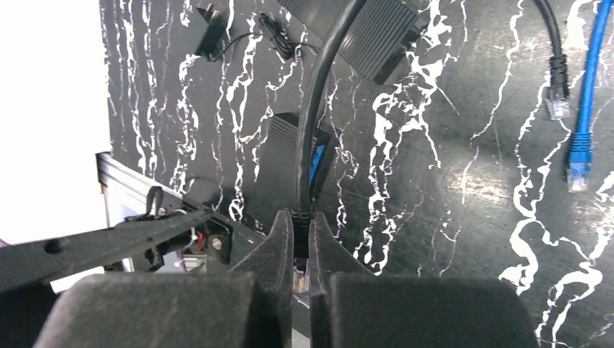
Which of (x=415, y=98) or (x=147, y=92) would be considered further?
(x=147, y=92)

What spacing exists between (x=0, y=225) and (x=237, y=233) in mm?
480

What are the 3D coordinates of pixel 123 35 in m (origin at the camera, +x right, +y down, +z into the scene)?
(-0.323, -0.248, 0.545)

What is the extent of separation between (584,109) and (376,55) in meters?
0.160

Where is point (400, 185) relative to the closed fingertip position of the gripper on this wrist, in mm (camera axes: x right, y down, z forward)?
(102, -9, 171)

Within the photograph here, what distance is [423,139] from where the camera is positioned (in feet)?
0.977

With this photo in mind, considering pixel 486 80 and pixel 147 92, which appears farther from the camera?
pixel 147 92

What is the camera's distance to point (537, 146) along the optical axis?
250mm

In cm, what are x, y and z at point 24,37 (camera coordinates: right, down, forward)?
(-48.2, -23.8, 52.9)

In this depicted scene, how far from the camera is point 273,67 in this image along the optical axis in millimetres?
379

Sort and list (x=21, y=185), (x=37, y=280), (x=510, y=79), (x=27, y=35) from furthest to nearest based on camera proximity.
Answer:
1. (x=21, y=185)
2. (x=27, y=35)
3. (x=510, y=79)
4. (x=37, y=280)

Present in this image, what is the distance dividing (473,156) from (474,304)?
0.915 ft

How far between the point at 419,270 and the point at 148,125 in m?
0.502

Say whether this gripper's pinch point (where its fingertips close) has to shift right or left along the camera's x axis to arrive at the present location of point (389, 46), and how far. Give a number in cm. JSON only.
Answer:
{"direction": "right", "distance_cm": 8.0}

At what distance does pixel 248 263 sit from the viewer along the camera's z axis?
86 mm

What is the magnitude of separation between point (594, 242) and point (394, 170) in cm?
16.6

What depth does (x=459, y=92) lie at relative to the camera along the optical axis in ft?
0.897

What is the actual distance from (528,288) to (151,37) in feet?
1.954

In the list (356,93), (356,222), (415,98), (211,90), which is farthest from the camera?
(211,90)

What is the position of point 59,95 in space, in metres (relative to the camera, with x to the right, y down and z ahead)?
(-0.472, -0.155, 0.589)

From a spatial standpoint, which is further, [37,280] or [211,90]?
[211,90]

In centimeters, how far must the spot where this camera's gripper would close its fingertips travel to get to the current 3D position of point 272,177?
23.5

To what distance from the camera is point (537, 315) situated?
0.274 metres

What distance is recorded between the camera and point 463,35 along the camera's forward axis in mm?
262

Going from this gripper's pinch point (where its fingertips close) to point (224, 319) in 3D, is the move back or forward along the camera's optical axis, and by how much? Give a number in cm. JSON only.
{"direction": "back", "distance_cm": 11.8}

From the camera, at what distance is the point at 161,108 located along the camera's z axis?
525 mm

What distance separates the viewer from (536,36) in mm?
236
